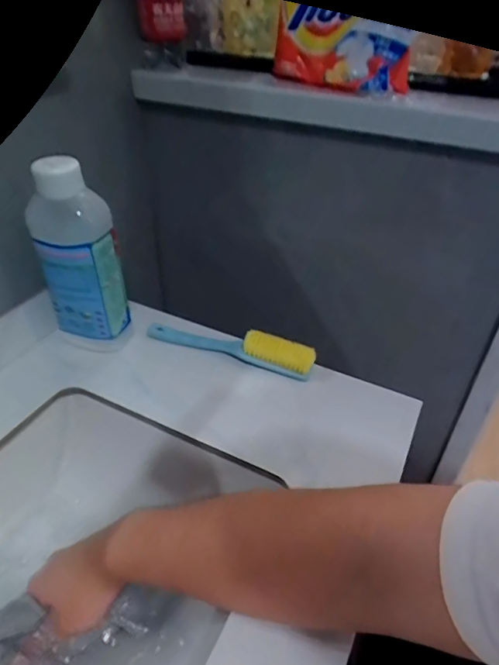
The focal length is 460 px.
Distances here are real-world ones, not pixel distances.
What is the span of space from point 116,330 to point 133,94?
1.122 ft

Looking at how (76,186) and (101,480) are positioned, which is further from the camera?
(101,480)

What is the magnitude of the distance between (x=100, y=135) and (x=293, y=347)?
45.9 centimetres

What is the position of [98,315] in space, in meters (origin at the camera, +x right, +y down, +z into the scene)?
(-0.184, -0.021, 0.563)

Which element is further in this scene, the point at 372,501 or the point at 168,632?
the point at 168,632

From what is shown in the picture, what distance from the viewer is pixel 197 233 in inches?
30.84

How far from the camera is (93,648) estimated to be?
16.25 inches

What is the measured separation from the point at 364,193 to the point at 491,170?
19.8 cm

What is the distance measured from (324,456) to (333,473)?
2.2cm

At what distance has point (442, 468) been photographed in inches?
32.32

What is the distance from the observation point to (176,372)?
1.890ft

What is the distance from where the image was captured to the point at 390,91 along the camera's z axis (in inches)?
19.53

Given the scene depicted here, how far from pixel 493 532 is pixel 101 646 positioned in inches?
14.03

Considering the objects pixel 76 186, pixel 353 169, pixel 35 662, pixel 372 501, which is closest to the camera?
pixel 372 501

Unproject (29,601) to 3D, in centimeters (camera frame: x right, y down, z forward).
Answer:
(-19.8, 24.3, 41.5)

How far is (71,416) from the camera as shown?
56.1cm

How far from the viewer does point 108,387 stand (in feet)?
1.835

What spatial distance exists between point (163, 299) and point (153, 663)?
0.572 metres

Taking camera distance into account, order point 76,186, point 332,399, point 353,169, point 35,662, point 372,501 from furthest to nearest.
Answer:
point 353,169 > point 332,399 > point 76,186 > point 35,662 > point 372,501

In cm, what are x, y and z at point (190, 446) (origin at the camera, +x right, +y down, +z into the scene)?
(-6.6, 12.7, 51.0)

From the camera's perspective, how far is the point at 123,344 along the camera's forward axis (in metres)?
0.619

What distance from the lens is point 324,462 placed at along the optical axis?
0.504 meters

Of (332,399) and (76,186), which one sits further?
(332,399)
